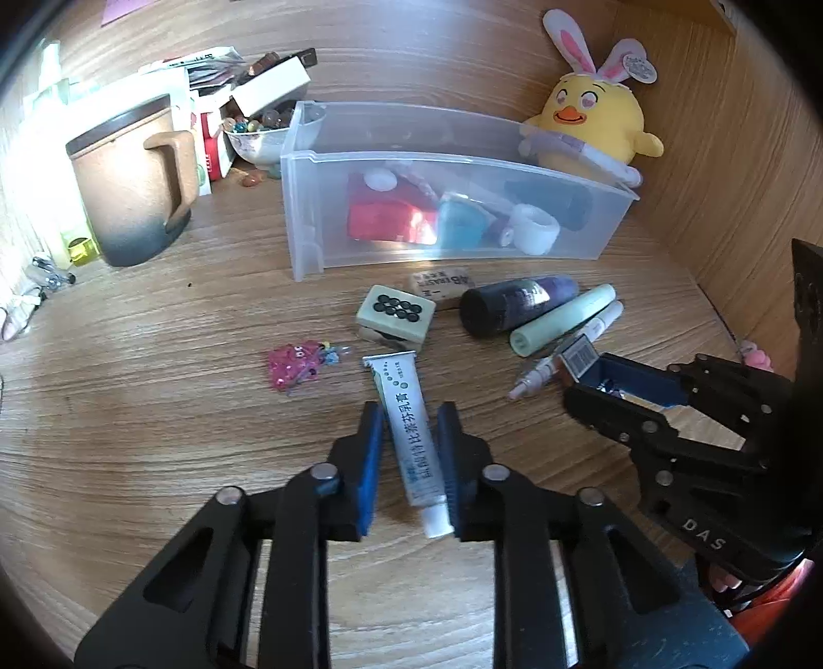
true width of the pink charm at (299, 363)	17mm
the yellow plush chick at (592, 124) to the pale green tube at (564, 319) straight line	279mm
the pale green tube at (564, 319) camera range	166mm
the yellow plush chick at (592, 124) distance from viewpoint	261mm
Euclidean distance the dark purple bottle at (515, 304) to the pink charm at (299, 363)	105mm
